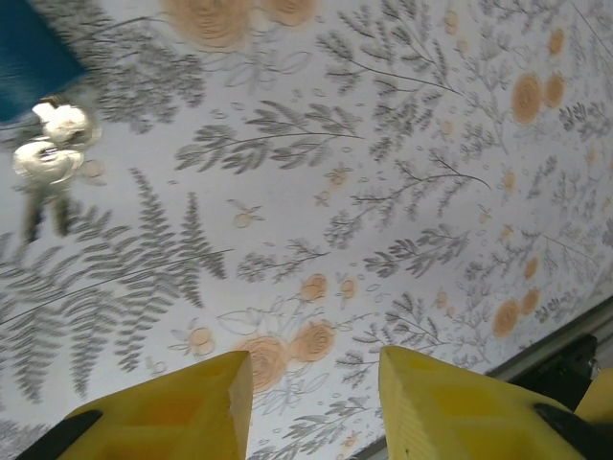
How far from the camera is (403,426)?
2.88 inches

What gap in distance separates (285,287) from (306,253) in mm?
24

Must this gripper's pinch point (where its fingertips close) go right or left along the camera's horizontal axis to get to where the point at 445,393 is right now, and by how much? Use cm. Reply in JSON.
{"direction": "right", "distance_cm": 2.4}

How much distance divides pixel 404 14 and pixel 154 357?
24.1cm

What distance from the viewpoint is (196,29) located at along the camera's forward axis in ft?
0.550

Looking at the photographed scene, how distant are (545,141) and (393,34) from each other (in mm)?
196

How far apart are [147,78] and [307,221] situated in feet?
0.361

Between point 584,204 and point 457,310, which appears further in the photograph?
point 584,204

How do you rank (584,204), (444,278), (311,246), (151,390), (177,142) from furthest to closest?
1. (584,204)
2. (444,278)
3. (311,246)
4. (177,142)
5. (151,390)

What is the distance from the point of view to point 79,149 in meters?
0.154

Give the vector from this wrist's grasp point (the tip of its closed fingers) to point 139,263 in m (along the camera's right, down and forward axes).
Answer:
(-0.083, -0.019, 0.083)

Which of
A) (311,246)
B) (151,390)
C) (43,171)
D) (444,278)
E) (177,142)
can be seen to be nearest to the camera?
(151,390)

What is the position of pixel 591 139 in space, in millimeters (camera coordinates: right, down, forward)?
(283, -91, 371)

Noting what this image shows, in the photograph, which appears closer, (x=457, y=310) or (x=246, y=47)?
(x=246, y=47)

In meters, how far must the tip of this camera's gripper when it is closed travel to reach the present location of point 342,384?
0.189

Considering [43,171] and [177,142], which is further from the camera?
[177,142]

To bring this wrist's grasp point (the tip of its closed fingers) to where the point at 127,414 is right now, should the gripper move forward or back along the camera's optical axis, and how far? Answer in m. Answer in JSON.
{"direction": "back", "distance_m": 0.029}

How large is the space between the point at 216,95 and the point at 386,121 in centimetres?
10.8

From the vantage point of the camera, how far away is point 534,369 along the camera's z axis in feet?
1.357

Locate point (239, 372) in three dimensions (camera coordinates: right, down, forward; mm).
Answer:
(-15, 31, 81)

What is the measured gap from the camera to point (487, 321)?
1.131 feet

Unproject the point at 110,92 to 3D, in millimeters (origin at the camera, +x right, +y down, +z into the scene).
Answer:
(-84, -58, 156)

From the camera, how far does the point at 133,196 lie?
0.170 metres

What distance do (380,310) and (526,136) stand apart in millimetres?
196

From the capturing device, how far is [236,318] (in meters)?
0.210

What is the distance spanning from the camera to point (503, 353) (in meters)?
0.373

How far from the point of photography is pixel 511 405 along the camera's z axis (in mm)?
63
